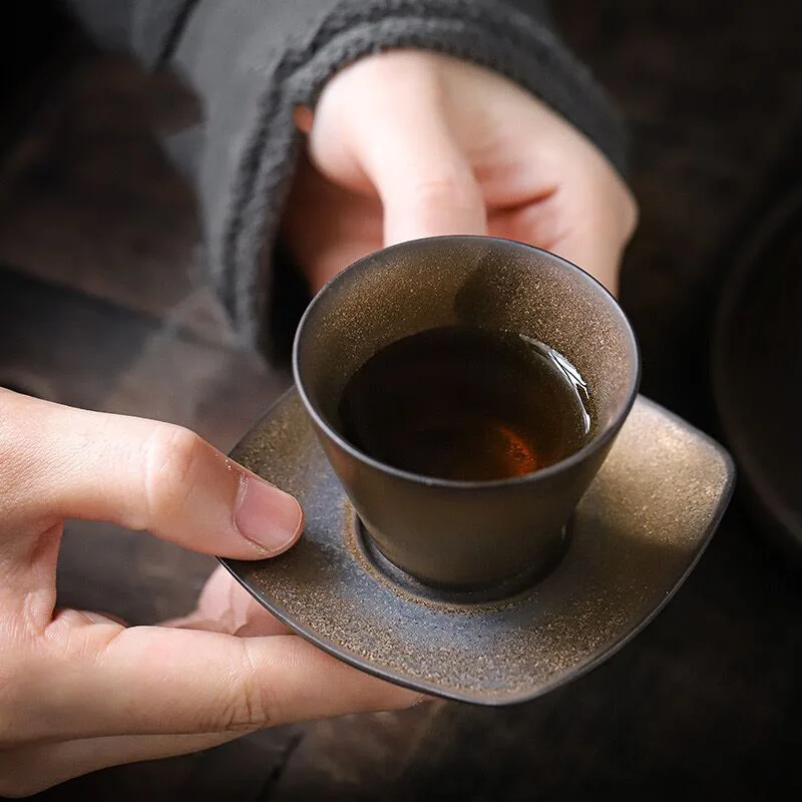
> Edge to edge, how wide is the square ceramic saucer? Use cm. Digits only.
9.5
> the ceramic teacup how wide
Use cm. Digits only.
6.6
> Am I right that the cup rim @ 469,484 is wider than 3 centimetres?
Yes.
> The cup rim @ 469,484 to the square ceramic saucer @ 523,627, how far? Use cm. Digits only.
5.2
